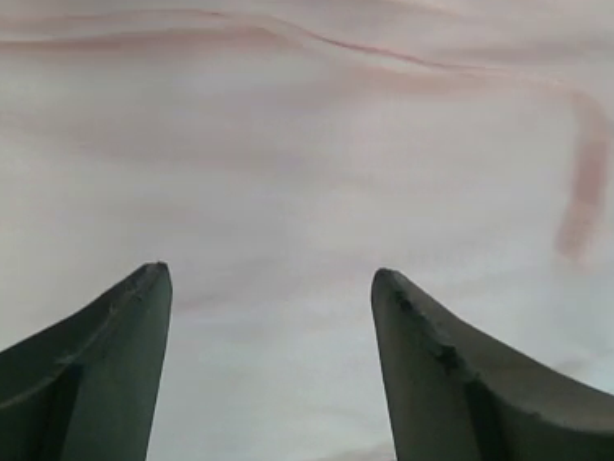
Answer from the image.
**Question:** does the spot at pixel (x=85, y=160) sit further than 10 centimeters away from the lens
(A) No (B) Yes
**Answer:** B

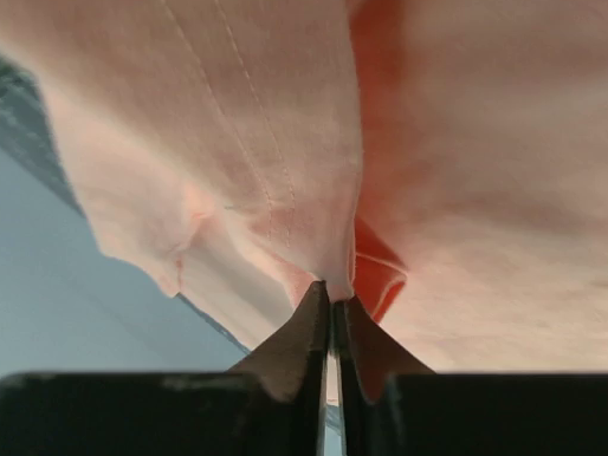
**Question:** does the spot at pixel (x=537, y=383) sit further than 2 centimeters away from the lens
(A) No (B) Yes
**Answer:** B

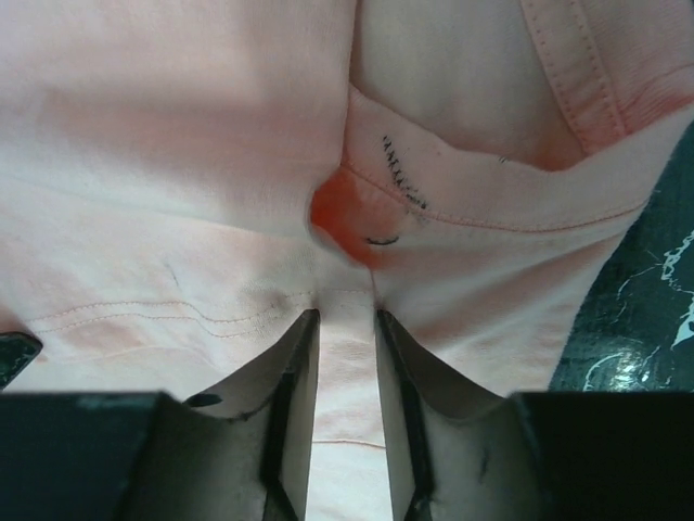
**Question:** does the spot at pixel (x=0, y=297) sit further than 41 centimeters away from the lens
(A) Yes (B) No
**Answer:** B

